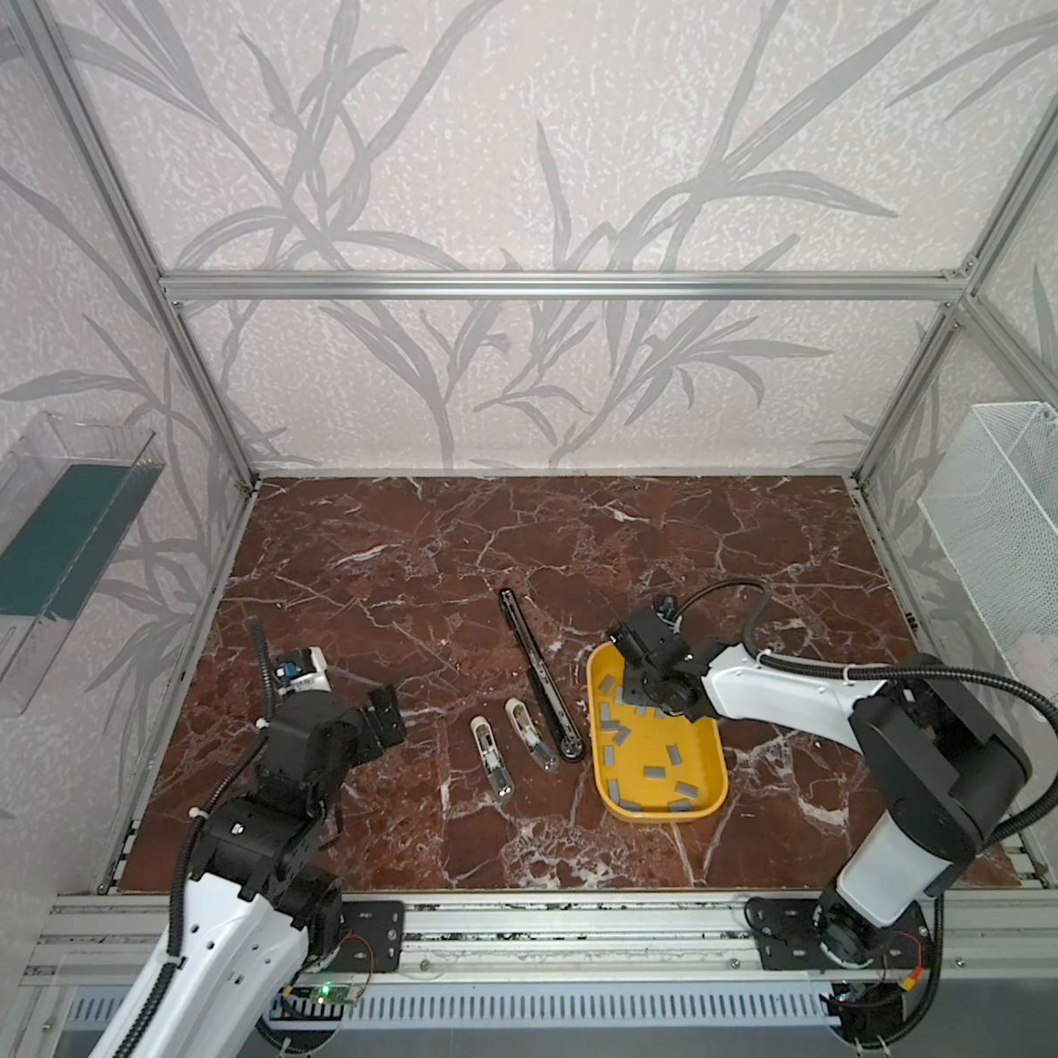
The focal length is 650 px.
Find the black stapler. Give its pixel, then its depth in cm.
(550, 701), 91.7 cm
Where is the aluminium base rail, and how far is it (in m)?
(71, 939), 0.767 m
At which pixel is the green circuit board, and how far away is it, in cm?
(330, 990), 72.4 cm
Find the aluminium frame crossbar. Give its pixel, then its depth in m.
(173, 285), 0.951 m
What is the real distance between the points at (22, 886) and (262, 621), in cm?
42.5
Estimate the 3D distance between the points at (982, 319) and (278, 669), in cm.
104.4
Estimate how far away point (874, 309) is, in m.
1.025
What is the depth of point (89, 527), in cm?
66.7
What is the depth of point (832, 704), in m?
0.528
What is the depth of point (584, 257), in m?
0.955
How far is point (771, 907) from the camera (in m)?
0.770
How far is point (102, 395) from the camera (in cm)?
87.1
